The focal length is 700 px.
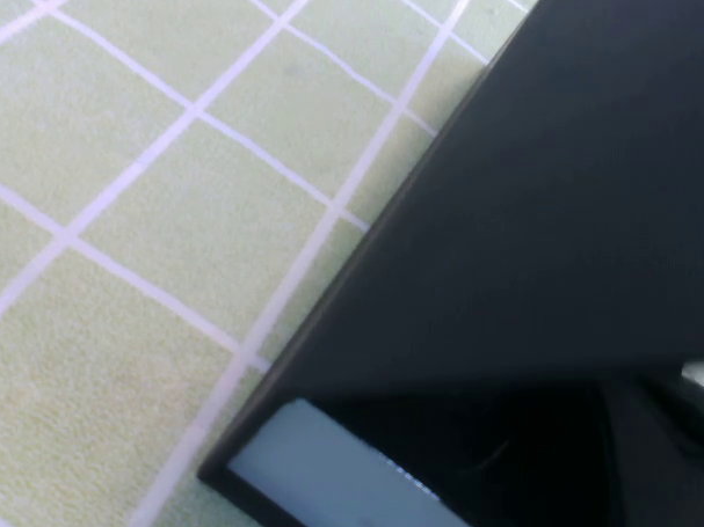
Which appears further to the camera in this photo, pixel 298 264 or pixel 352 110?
pixel 352 110

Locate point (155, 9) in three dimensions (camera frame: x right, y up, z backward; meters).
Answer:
(-0.047, 0.062, -0.171)

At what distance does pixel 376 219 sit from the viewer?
0.167 metres

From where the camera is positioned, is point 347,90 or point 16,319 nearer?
point 16,319

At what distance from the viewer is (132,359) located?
0.122 meters

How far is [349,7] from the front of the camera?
0.687 ft

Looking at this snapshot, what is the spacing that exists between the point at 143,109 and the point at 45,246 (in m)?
0.042

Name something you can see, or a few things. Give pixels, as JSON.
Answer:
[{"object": "case", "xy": [537, 238]}]

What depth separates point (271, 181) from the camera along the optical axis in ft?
0.521

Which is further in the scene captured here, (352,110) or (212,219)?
(352,110)

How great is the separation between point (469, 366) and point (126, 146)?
0.090m

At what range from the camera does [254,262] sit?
145 millimetres

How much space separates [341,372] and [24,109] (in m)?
0.090

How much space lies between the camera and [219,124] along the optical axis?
0.528ft

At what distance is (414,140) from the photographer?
189 millimetres

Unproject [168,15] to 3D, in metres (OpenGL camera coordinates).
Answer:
(-0.045, 0.061, -0.172)

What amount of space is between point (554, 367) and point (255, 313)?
66 mm

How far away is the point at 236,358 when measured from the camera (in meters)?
0.131
